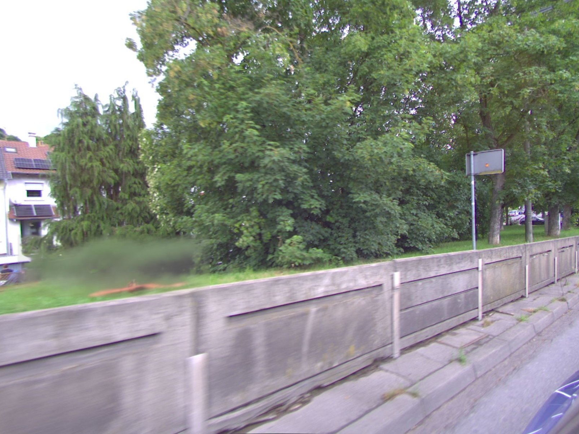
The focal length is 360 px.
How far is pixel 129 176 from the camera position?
18421 mm

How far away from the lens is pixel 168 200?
1116cm

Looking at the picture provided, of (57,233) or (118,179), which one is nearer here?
(57,233)

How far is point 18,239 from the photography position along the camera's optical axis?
81.5 ft

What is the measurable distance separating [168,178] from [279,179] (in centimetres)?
342

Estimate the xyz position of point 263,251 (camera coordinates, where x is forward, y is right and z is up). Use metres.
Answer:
(9.46, -0.67, -0.87)

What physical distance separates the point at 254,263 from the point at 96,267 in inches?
299

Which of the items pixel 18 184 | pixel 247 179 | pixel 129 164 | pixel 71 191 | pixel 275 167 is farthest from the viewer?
pixel 18 184

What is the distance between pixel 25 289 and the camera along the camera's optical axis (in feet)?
46.5

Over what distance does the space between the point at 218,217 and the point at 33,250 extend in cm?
1712

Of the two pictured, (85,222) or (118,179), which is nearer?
(85,222)

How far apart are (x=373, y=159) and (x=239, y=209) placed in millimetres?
3296

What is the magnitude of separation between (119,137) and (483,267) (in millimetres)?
18590

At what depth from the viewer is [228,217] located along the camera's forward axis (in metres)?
8.00

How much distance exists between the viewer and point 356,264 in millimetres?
8402

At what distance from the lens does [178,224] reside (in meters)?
9.78

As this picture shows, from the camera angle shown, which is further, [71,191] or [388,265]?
[71,191]

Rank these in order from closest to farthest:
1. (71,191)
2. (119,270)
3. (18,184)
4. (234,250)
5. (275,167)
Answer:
(275,167) < (234,250) < (119,270) < (71,191) < (18,184)

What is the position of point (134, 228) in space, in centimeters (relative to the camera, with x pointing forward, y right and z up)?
(1808, -788, -58)

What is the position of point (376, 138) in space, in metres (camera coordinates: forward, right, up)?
(7.92, 1.92, 1.66)

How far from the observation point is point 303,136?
815 centimetres

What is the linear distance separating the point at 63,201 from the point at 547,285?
1831 centimetres

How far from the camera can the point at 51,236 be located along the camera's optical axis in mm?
16642
